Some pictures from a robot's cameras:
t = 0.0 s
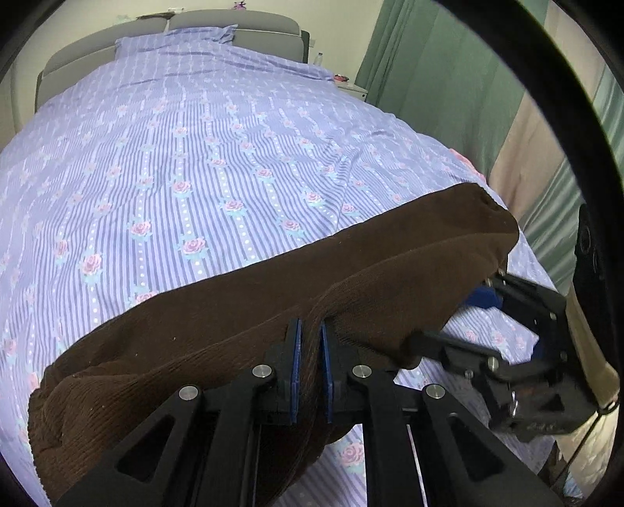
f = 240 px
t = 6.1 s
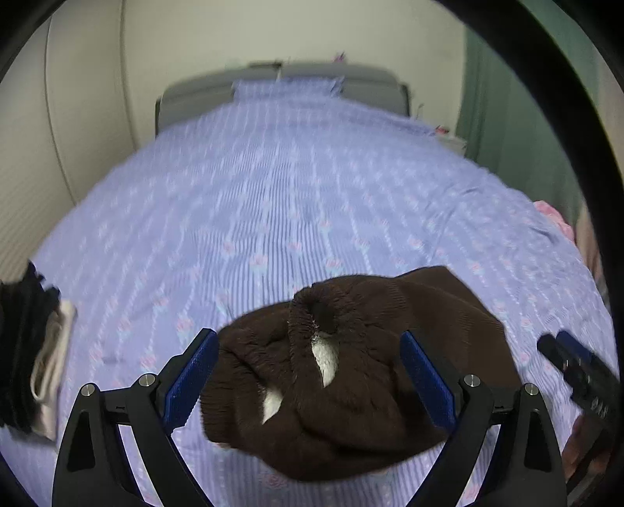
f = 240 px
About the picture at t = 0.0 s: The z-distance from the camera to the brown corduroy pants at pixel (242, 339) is 5.0in.
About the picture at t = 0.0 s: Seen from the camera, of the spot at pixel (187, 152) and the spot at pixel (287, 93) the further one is the spot at pixel (287, 93).
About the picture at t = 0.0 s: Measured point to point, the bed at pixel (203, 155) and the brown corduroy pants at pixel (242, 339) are 10.7in apart.
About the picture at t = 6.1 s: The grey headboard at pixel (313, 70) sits 48.4in from the camera.
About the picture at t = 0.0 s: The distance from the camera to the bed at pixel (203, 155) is 11.3in.
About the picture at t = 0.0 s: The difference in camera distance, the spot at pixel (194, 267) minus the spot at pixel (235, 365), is 2.8in.
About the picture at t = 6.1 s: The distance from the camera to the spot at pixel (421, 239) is 14.7in.
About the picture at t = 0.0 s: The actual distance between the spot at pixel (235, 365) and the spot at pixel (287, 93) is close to 27.9in.
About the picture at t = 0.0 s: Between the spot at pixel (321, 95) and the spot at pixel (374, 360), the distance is 31.1in.
